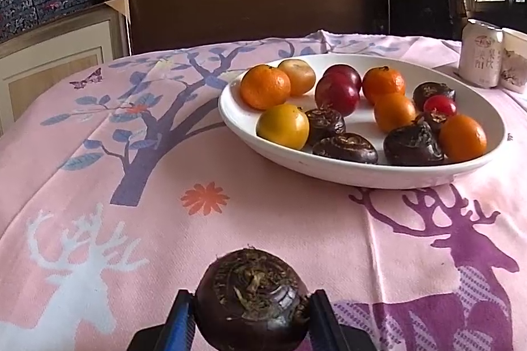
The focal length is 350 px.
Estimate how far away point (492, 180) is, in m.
0.231
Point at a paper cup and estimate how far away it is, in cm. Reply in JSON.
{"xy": [524, 49], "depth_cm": 32.3}
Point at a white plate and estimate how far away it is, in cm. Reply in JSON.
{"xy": [414, 72], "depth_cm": 34.2}
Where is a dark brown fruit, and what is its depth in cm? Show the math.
Location: (250, 297)
Edges: (195, 304), (308, 304)
Apparent size = 308 - 195 = 113 px
Real size ≈ 3.7 cm
Depth = focal length * real size / apparent size = 350 * 3.7 / 113 = 11.5 cm
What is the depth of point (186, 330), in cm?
10.7
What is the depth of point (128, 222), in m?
0.225
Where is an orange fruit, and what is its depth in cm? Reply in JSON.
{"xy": [266, 85], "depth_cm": 29.7}
